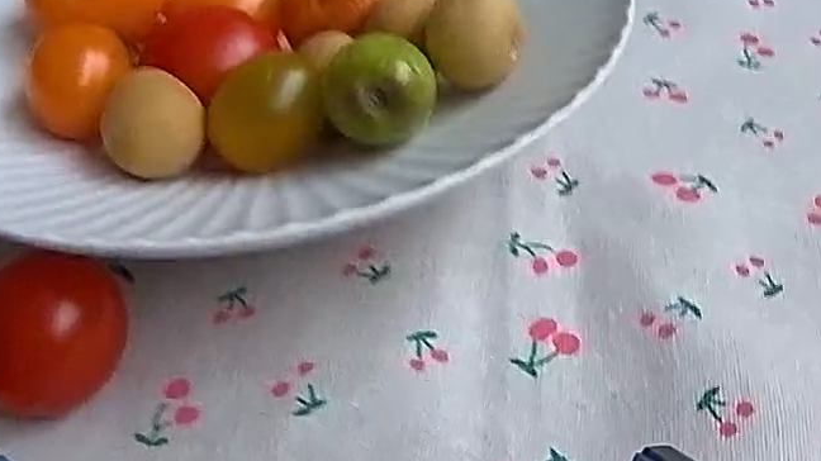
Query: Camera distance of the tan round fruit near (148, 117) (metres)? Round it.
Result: About 0.22 metres from the camera.
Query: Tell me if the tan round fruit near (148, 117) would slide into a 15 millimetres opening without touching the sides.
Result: no
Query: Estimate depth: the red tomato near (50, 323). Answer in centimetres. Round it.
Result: It's about 19 centimetres away.
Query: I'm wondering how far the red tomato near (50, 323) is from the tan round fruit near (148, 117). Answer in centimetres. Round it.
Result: That's roughly 6 centimetres.
